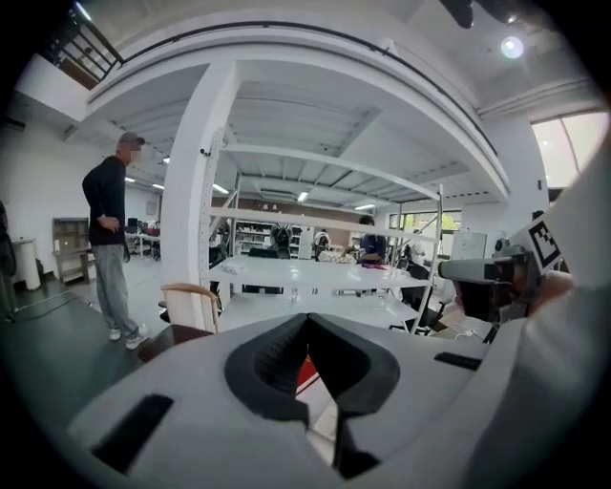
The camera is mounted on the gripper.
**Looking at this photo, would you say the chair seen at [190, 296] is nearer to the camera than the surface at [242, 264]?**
Yes

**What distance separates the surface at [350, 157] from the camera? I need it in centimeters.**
About 239.3 centimeters

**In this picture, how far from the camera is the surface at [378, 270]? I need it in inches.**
About 56.4 inches

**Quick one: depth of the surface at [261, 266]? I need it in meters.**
About 1.155 meters

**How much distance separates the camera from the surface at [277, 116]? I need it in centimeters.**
About 156.2 centimeters

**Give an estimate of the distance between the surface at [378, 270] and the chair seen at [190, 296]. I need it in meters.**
About 1.656 meters

